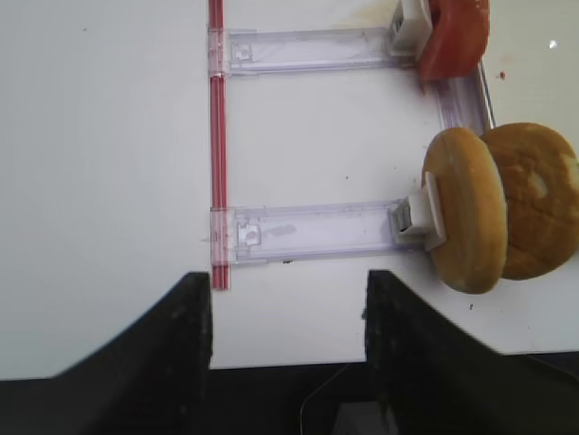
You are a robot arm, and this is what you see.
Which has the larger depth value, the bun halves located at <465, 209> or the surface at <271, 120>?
the surface at <271, 120>

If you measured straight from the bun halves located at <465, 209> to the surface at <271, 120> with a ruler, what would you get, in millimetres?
156 mm

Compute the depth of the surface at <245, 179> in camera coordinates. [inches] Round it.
13 in

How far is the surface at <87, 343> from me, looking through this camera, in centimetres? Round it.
30 cm

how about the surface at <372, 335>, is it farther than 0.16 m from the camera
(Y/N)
N

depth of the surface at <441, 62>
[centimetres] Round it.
30 cm

